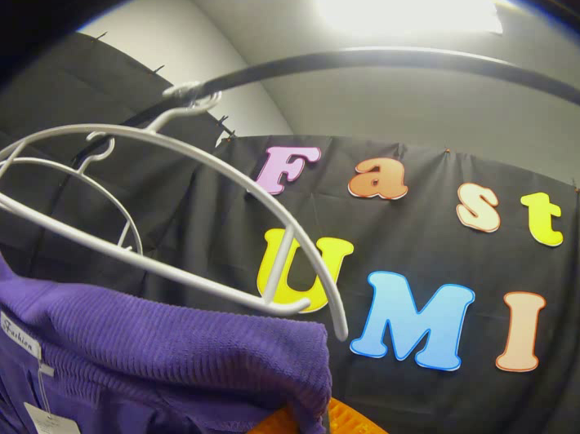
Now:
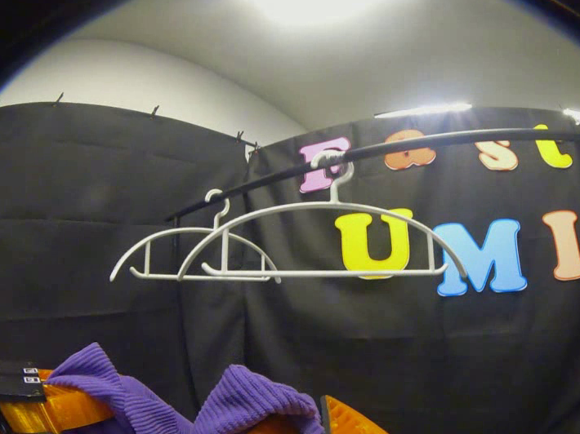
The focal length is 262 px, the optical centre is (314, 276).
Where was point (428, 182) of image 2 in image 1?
[386, 220]
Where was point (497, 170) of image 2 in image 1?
[472, 228]
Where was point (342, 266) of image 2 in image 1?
[253, 285]
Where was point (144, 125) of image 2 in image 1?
[139, 79]
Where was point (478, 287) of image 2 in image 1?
[400, 354]
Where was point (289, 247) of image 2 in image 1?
[208, 247]
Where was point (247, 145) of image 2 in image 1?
[225, 131]
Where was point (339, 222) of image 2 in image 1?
[270, 234]
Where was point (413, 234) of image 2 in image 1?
[343, 272]
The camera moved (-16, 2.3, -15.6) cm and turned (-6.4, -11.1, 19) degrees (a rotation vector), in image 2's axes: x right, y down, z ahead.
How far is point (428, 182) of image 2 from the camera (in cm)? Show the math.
Match in image 1: (386, 220)
Lens distortion: too large to triangulate
Estimated depth: about 92.9 cm
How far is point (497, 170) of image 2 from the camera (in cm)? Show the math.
Match in image 1: (472, 228)
Lens distortion: too large to triangulate
Estimated depth: about 78.2 cm
